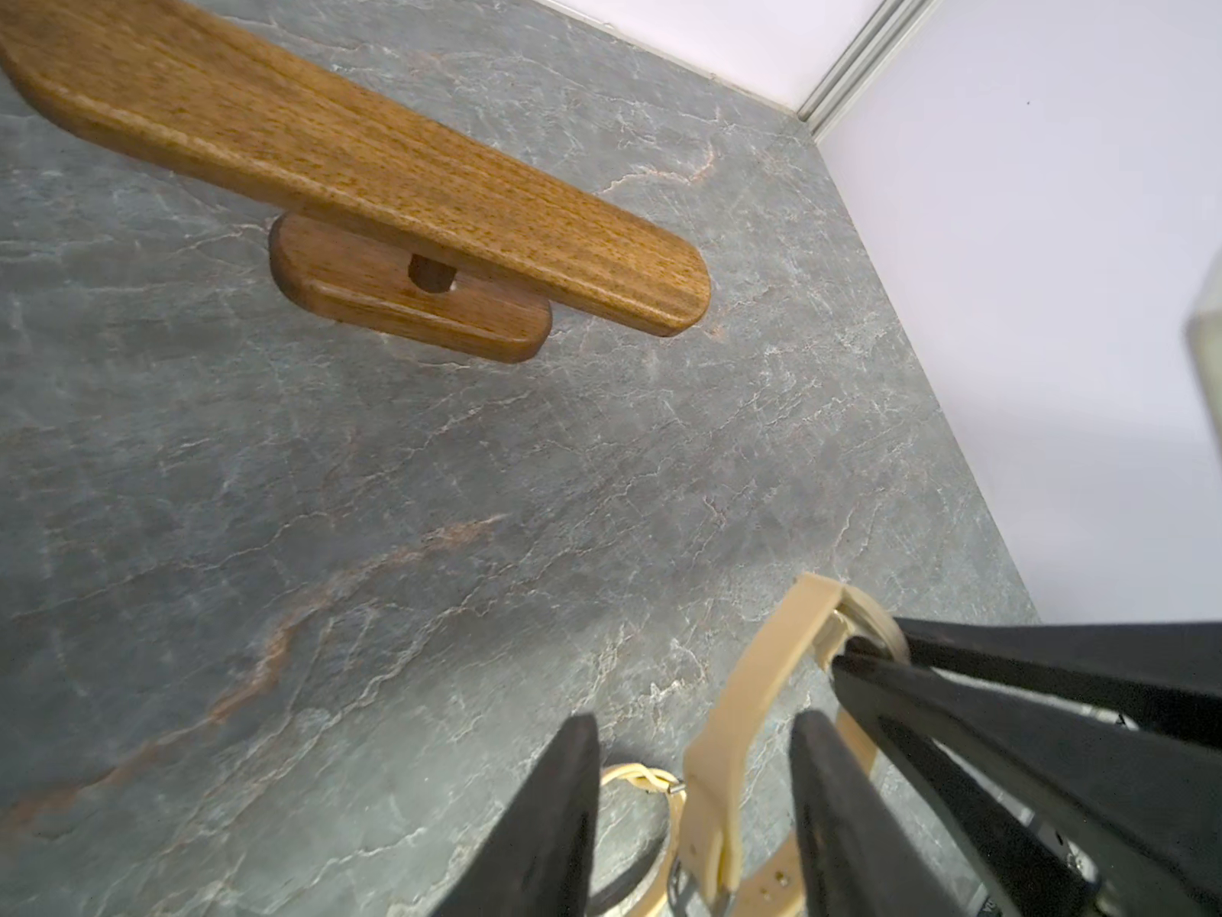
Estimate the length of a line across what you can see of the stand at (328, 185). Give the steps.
Actual span ≈ 9.1 cm
Endpoints: (280, 287), (373, 92)
Apparent span = sqrt((373 - 280)^2 + (287 - 92)^2) = 216 px
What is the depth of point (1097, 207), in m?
0.503
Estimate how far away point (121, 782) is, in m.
0.158
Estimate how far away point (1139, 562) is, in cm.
49.4
